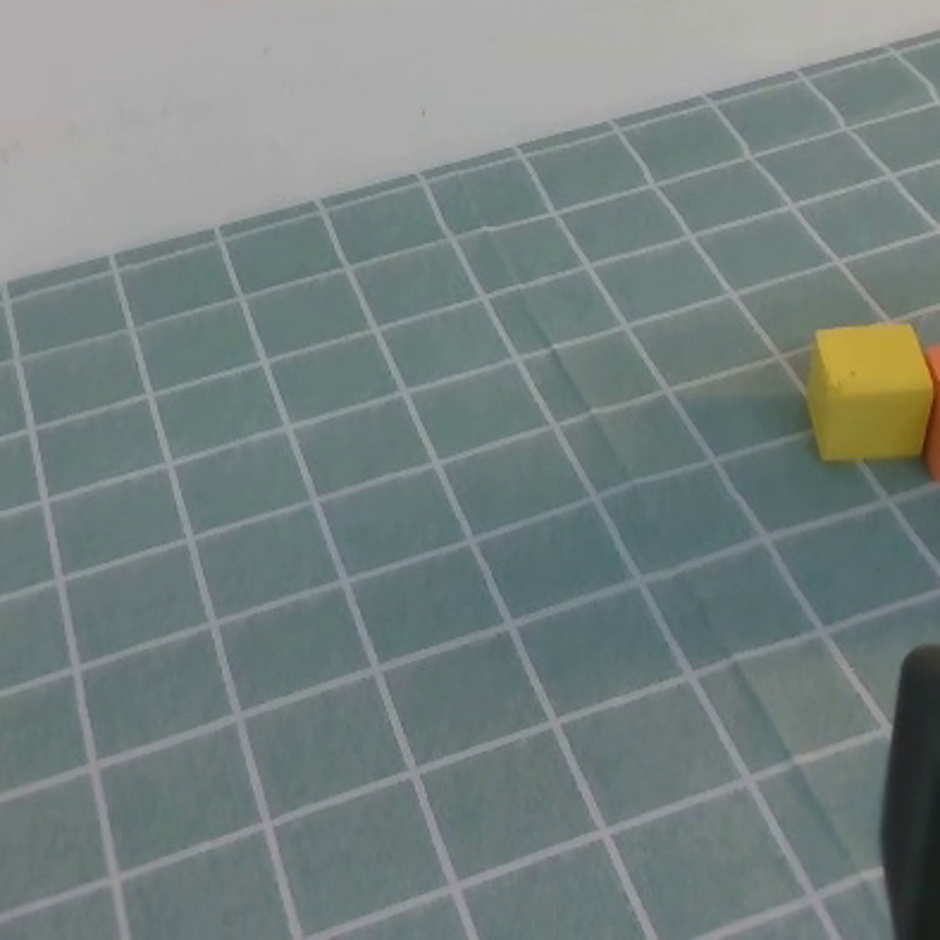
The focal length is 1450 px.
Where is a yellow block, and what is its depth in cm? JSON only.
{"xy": [872, 385], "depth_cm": 51.3}
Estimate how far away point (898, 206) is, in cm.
64.0
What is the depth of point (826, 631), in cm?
48.6
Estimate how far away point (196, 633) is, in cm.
50.4
